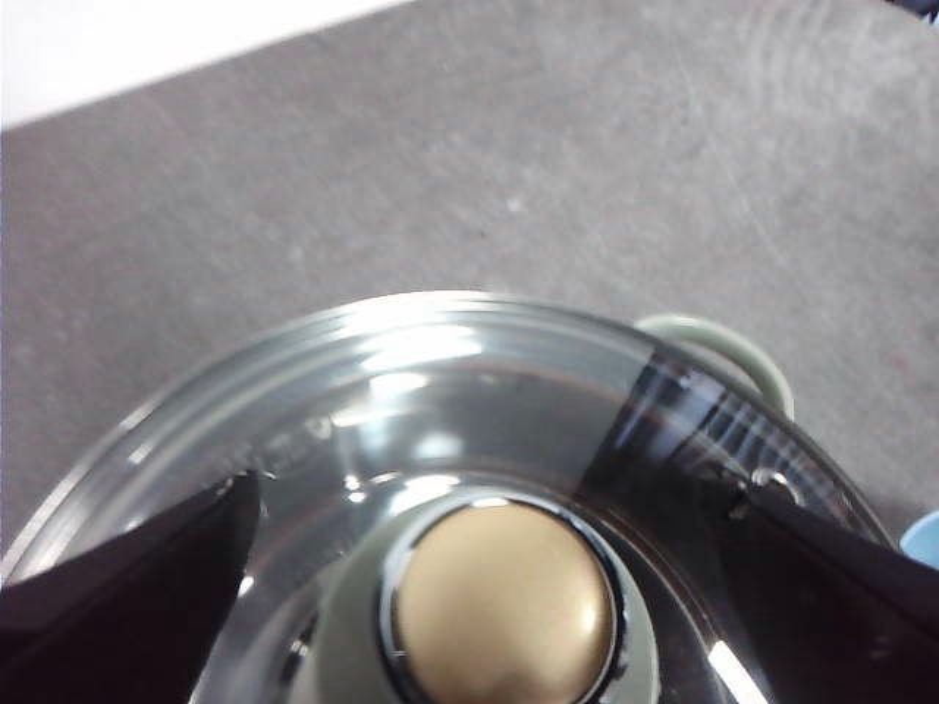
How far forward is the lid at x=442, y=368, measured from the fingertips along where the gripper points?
roughly 10.2 centimeters
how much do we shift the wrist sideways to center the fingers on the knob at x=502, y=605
0.3 centimeters to the right
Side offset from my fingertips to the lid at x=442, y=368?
1.4 centimeters to the left
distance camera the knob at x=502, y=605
roughly 11.9 centimeters
